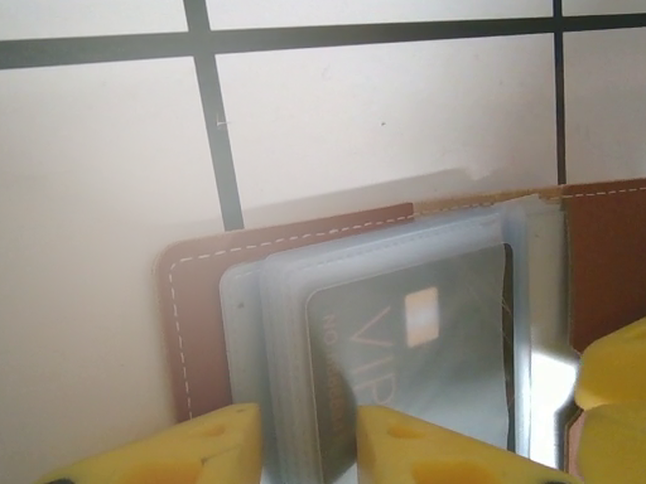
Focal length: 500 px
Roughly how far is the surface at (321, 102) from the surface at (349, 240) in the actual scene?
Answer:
2.8cm
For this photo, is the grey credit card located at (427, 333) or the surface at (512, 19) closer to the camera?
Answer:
the grey credit card located at (427, 333)
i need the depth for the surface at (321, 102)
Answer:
9.8cm
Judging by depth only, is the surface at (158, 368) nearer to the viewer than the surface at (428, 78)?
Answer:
yes
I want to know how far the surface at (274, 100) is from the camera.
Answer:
9.3cm
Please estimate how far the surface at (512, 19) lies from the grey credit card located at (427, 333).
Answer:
8.1cm
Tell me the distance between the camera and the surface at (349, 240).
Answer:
10.0cm
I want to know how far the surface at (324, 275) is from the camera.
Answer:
9.1cm
